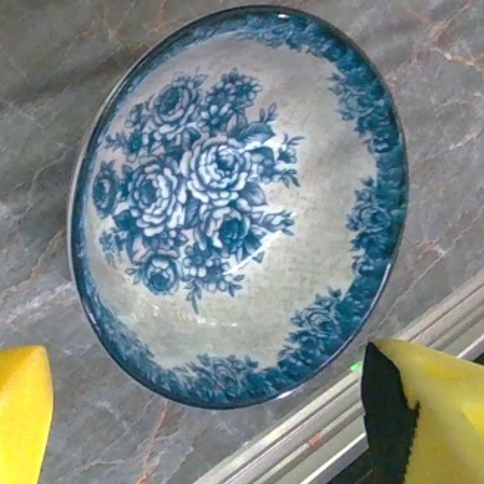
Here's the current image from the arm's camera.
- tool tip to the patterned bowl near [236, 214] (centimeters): 12.3
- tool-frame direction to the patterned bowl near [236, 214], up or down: down
